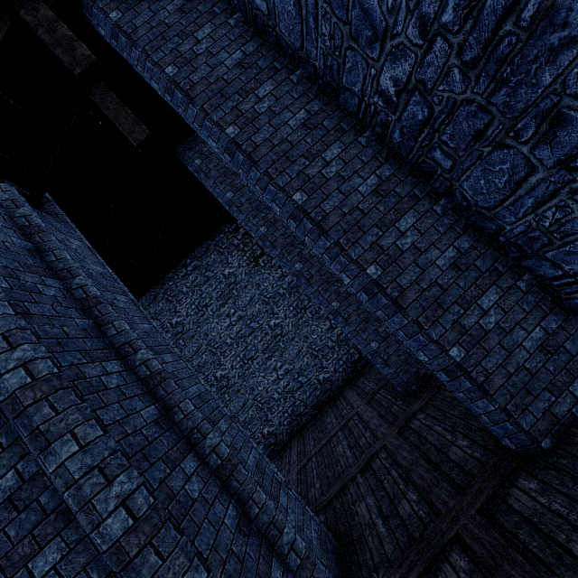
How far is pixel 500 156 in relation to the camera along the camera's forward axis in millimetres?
3090

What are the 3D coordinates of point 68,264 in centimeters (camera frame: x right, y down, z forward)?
(-330, -37, 431)

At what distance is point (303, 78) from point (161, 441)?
5.44 metres

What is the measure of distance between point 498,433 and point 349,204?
363 centimetres

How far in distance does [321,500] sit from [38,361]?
6.49m

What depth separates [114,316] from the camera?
165 inches

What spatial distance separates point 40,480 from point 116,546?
42.9 inches

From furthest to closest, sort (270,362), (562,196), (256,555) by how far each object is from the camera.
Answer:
(270,362) > (256,555) > (562,196)

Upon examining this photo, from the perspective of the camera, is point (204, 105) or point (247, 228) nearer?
point (204, 105)

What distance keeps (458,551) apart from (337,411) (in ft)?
26.0

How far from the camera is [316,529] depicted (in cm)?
479

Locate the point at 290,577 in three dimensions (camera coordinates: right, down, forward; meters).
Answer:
(0.02, 3.31, 3.31)

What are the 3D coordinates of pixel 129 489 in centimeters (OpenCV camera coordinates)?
(-135, 171, 245)

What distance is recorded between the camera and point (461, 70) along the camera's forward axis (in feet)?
9.17

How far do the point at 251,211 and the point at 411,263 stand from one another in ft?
18.6

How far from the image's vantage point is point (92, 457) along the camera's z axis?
8.07 feet

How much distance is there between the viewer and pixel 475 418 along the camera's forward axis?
16.3 feet

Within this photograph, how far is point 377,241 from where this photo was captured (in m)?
4.05

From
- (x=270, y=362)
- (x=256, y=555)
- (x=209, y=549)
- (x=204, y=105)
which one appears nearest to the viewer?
(x=209, y=549)

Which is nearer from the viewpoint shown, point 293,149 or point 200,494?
point 200,494

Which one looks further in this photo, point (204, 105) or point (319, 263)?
point (319, 263)

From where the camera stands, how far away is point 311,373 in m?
13.7

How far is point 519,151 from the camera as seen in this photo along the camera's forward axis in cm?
290
